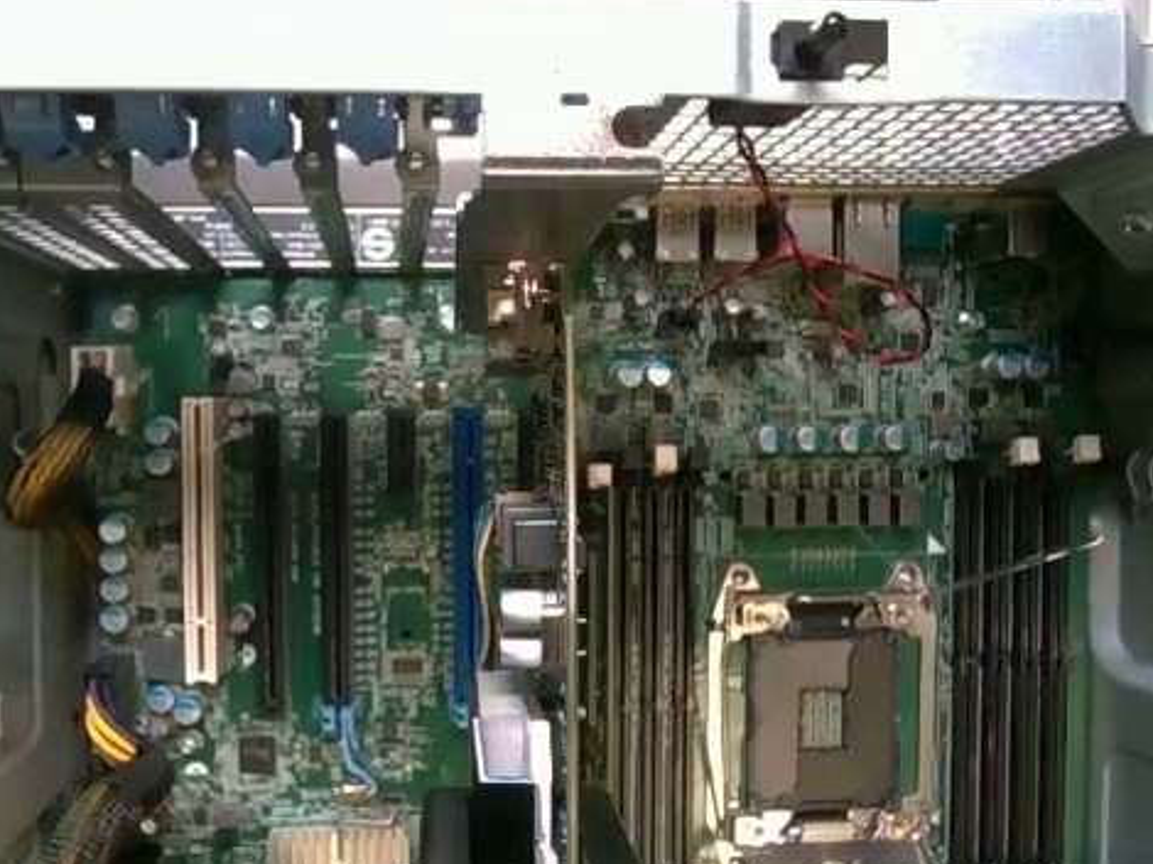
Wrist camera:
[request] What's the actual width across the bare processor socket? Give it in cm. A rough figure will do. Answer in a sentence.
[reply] The real-world width of the bare processor socket is close to 5 cm.
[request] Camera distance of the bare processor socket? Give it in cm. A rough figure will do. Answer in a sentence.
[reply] The camera is separated from the bare processor socket by 31 cm.
